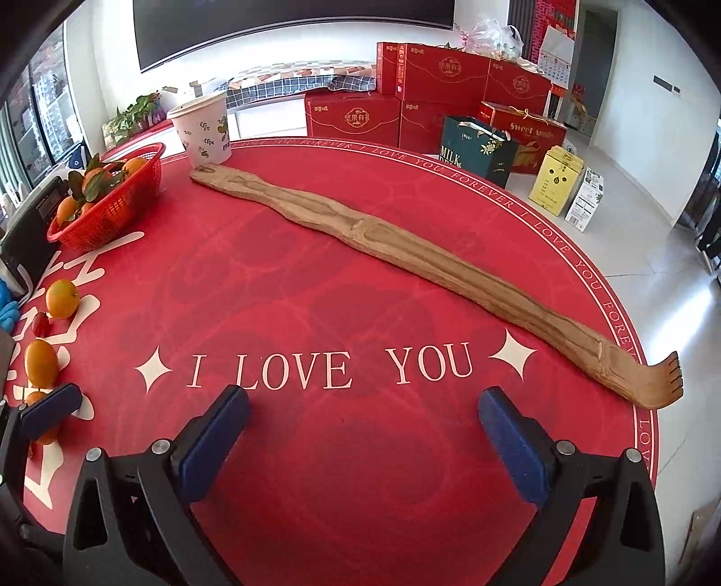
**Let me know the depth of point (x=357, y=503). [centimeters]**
8.7

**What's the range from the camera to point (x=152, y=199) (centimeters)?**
20.9

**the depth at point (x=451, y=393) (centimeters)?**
11.4

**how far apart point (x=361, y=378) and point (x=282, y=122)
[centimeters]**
151.3

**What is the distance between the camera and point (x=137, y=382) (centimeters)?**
11.1

